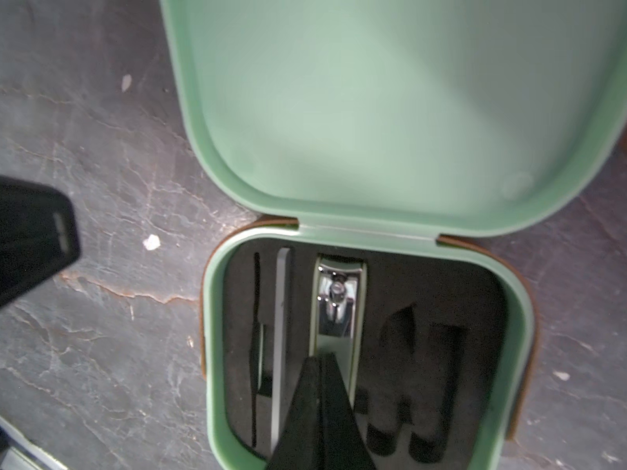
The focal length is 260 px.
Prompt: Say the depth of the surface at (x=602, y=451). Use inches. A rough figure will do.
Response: 4 in

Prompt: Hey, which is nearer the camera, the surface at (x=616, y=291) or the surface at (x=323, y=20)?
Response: the surface at (x=323, y=20)

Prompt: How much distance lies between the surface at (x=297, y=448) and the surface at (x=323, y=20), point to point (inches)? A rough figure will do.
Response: 4 in

